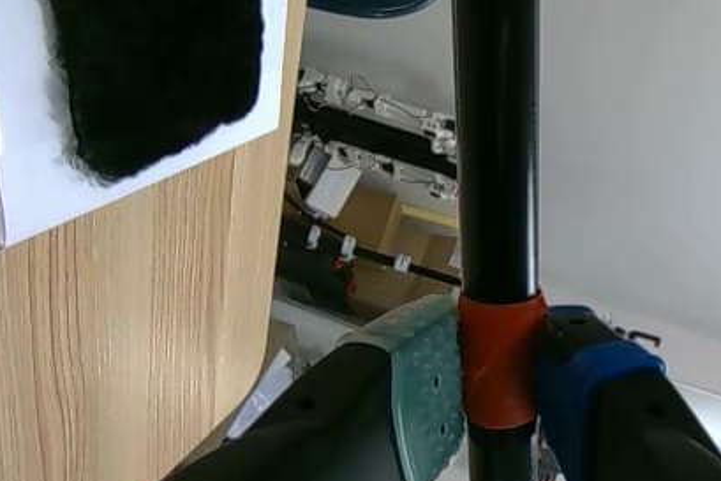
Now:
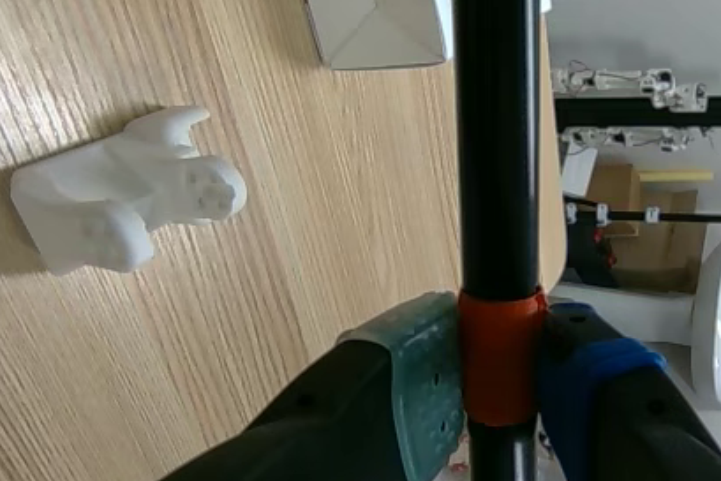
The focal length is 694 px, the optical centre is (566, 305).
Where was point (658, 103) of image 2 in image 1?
[437, 148]
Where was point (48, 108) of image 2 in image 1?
out of view
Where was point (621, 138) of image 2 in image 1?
[390, 168]
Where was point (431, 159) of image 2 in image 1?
[30, 291]
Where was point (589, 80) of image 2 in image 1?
[369, 101]
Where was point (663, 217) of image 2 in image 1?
[412, 268]
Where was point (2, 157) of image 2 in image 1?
out of view
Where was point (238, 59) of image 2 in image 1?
out of view
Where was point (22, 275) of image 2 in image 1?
out of view
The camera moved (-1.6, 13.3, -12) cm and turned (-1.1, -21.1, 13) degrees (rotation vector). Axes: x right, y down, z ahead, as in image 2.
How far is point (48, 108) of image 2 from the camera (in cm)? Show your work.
In image 1: out of view, so can't triangulate
Depth by eye: about 24.9 cm
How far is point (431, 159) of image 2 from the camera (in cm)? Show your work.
In image 1: (30, 291)
Lens distortion: too large to triangulate
Depth by eye: about 49.5 cm
